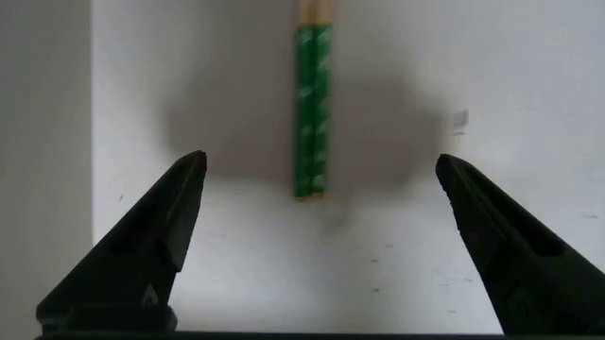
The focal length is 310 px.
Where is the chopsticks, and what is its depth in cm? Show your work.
Position in the image: (312, 104)
Edges: (295, 98), (328, 100)
Size in the image = √((328 − 295)² + (100 − 98)²) = 33 px
Actual size ≈ 1.5 cm
Depth = focal length × actual size ÷ size in the image = 310 × 1.5 ÷ 33 = 14.1 cm
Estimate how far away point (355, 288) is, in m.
0.16
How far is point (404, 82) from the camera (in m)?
0.14
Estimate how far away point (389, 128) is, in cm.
14.5
